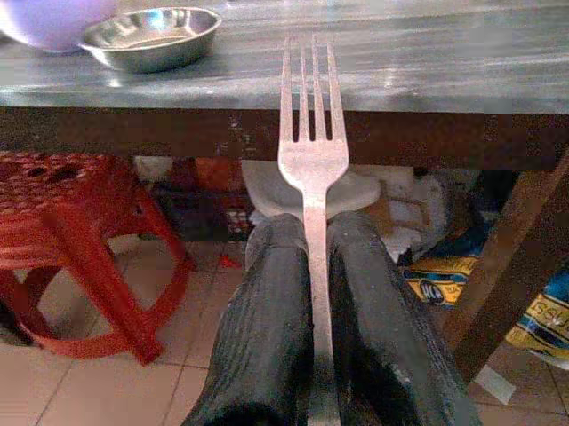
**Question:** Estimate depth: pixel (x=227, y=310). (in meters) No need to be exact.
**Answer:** 0.07m

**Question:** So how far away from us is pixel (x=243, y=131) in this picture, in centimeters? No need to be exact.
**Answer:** 31cm

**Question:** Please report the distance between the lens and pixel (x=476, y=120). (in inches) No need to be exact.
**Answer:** 10in

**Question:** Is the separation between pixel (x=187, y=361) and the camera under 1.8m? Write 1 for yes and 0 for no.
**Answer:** 1

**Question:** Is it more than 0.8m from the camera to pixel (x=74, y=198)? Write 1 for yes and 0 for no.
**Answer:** 0

